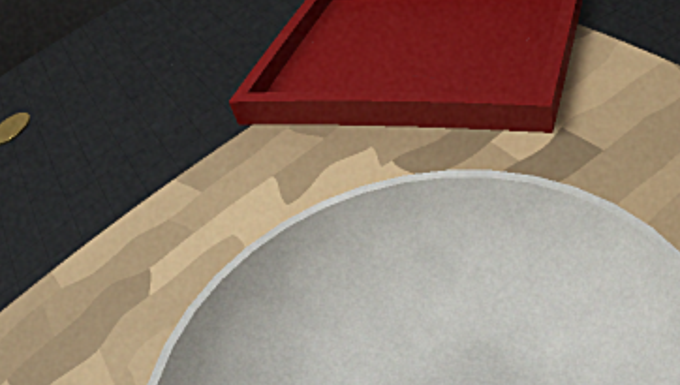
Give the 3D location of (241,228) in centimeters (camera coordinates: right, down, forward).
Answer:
(-3.5, 1.2, 25.5)

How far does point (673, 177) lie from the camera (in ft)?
0.72

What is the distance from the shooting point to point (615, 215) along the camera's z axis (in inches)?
6.93

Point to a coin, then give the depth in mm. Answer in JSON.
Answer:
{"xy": [10, 128], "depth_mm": 368}

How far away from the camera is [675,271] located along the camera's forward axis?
0.16m

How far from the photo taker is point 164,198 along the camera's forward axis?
0.28 meters

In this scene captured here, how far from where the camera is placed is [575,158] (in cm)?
23.6

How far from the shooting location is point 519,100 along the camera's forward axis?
0.25 m

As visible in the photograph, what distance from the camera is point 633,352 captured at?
0.16 meters

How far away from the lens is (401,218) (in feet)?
0.68

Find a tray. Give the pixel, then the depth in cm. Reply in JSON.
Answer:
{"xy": [421, 53], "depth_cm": 30.2}

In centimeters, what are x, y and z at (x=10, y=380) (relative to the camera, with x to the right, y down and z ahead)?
(-12.0, 6.3, 23.3)

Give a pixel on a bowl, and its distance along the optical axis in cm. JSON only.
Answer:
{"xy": [417, 376], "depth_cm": 18.5}
